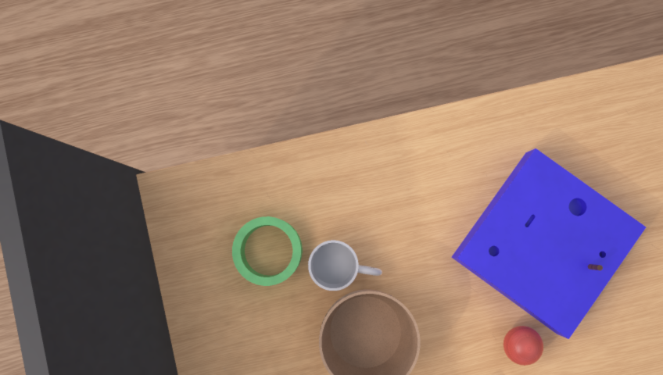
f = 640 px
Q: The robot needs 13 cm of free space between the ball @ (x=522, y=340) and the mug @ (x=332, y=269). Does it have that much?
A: yes
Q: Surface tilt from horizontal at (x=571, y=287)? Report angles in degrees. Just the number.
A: 0
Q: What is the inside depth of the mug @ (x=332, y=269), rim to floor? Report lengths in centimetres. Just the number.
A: 6
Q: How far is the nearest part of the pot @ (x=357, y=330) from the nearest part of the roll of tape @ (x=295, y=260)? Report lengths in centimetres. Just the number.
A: 7
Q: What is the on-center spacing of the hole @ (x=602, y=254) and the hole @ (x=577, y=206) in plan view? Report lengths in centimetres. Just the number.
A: 8
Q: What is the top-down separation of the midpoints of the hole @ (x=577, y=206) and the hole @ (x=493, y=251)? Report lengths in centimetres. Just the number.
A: 14
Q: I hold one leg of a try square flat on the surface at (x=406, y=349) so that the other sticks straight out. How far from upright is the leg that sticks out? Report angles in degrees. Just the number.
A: 80
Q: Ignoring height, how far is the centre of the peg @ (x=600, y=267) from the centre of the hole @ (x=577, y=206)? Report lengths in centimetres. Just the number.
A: 9
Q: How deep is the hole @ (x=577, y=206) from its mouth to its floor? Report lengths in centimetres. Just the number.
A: 2
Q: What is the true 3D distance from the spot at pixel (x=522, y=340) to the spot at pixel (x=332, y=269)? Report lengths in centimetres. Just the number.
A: 29
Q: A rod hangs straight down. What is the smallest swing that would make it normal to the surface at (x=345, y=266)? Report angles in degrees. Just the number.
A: 0
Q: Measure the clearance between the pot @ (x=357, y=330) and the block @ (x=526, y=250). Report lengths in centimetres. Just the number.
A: 11
